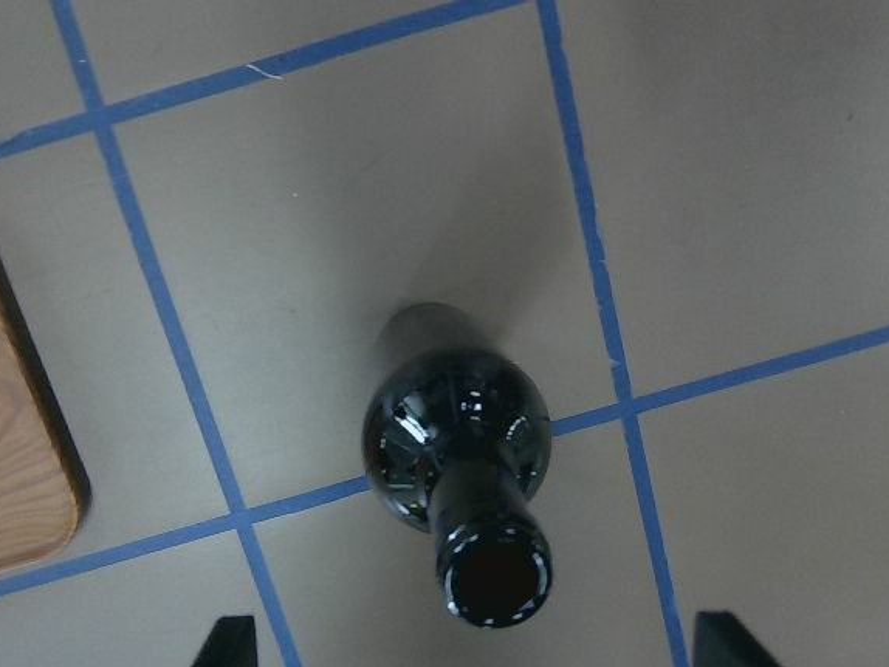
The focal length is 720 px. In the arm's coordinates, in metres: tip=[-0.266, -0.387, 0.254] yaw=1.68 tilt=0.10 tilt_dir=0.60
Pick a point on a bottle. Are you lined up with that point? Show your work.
Bottle: at (457, 432)
Spot straight below the gripper: (462, 592)
Gap right in the picture: about 0.006 m
Gap up in the picture: about 0.020 m
Picture right, in the arm's axes = (cos(yaw), sin(yaw)) = (cos(1.68), sin(1.68)) = (-0.109, 0.994)
Picture up, in the arm's axes = (-sin(yaw), cos(yaw)) = (-0.994, -0.109)
Move = gap right * picture right + gap up * picture up = 0.006 * (-0.109, 0.994) + 0.020 * (-0.994, -0.109) = (-0.021, 0.004) m
New position = tip + move = (-0.266, -0.387) + (-0.021, 0.004) = (-0.287, -0.383) m
Distance to move = sqrt((-0.021)^2 + 0.004^2) = 0.021 m
Lined up (within 0.02 m)? 0.021 >= 0.02, so no
